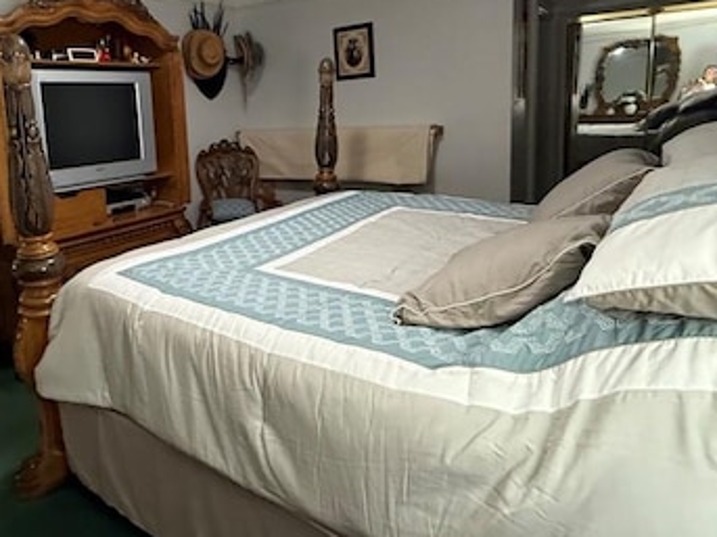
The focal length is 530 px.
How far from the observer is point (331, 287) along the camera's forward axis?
1.47 meters

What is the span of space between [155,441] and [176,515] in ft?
0.67

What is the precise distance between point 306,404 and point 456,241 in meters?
1.04

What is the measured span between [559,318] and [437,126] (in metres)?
2.61

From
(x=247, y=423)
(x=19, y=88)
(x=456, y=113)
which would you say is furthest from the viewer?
(x=456, y=113)

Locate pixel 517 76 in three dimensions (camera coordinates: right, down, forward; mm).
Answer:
(968, -1233, 3450)

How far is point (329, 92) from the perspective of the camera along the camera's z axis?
9.81 ft

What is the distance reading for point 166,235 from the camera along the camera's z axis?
10.6ft

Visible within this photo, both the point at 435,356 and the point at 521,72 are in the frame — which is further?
the point at 521,72

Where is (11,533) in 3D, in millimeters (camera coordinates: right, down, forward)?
(-1075, 809, 1620)

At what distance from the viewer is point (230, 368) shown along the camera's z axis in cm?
119

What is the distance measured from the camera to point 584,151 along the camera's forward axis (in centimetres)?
455

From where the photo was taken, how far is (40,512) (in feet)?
5.59

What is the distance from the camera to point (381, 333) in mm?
1205

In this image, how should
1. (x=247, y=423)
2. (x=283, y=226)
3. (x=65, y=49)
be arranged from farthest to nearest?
1. (x=65, y=49)
2. (x=283, y=226)
3. (x=247, y=423)

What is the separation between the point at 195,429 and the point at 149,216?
6.87ft

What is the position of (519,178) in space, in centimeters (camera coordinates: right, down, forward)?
(106, -65, 386)

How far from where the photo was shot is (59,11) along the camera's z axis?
2339 mm

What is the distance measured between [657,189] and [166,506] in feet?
4.74

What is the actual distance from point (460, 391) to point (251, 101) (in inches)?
143

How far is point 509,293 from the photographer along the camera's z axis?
1212 millimetres

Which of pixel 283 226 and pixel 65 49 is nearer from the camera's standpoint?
pixel 283 226

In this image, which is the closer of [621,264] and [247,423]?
[621,264]
